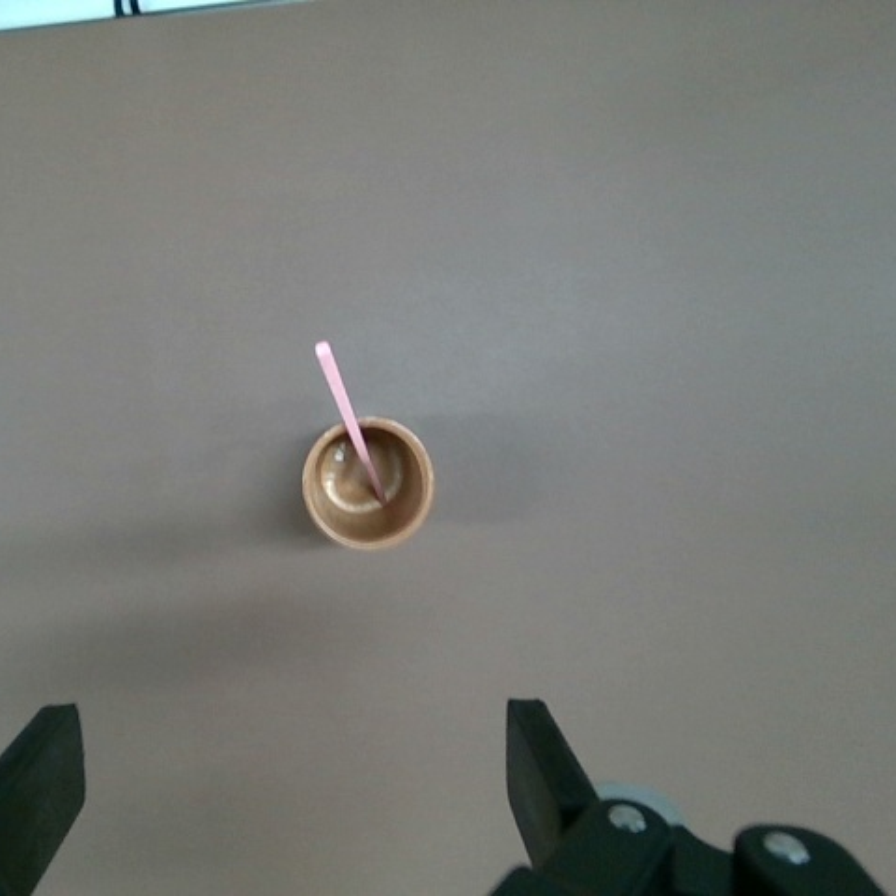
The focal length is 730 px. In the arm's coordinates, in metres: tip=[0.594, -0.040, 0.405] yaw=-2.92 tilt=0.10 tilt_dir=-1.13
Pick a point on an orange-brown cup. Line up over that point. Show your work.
Orange-brown cup: pixel (351, 493)
Where the gripper would land: (331, 537)
Offset right in the image ≈ 0.012 m
Offset up in the image ≈ 0.019 m
Image right, in the arm's axes = (cos(yaw), sin(yaw)) = (cos(-2.92), sin(-2.92)) = (-0.976, -0.220)
Image up, in the arm's axes = (-sin(yaw), cos(yaw)) = (0.220, -0.976)
Move = offset right × image right + offset up × image up = 0.012 × (-0.976, -0.220) + 0.019 × (0.220, -0.976) = (-0.008, -0.021) m
New position = tip + move = (0.594, -0.040) + (-0.008, -0.021) = (0.586, -0.061) m
Length of the move = √((-0.008)² + (-0.021)²) = 0.022 m
Already lined up (within 0.02 m)? 0.022 ≥ 0.02, so no
